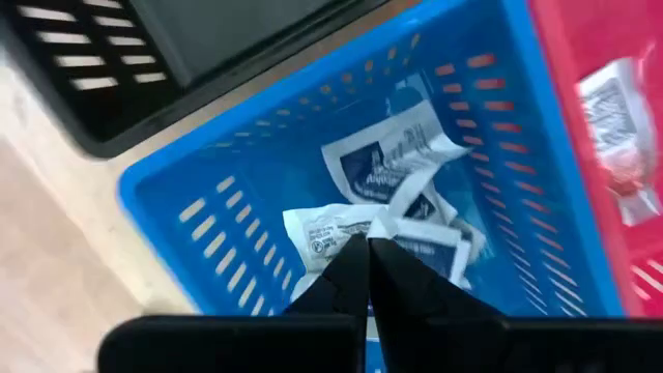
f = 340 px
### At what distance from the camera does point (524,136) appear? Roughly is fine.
0.09 metres

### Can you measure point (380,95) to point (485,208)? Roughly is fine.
0.07 metres

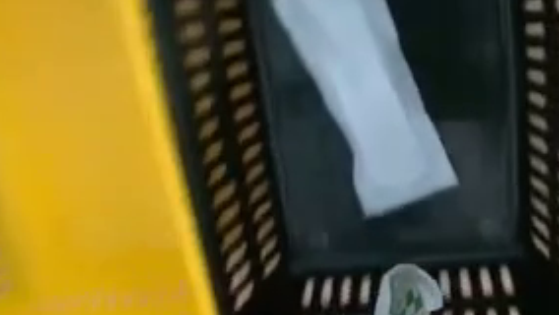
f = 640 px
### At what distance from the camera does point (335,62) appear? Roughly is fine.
0.20 metres

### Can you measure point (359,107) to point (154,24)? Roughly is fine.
0.07 metres

